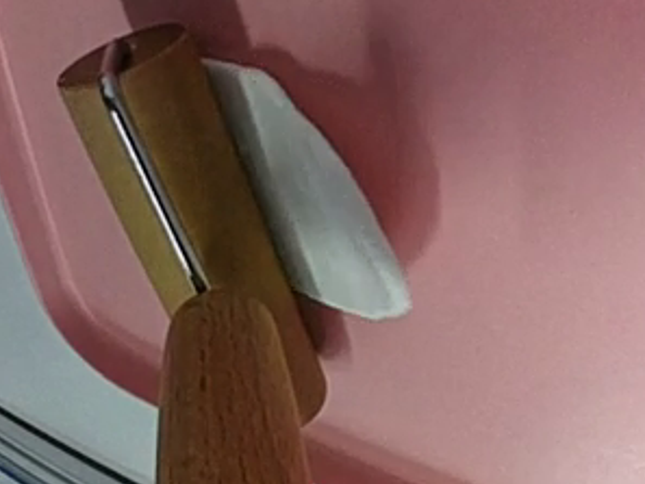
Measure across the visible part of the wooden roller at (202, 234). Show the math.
Physical size ≈ 2.8 cm
Edge pixels: (139, 260), (258, 212)
Apparent size = √((258 − 139)² + (260 − 212)²) = 128 px
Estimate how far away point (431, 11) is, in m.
0.123
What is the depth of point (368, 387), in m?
0.194
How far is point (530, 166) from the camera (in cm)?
12.9
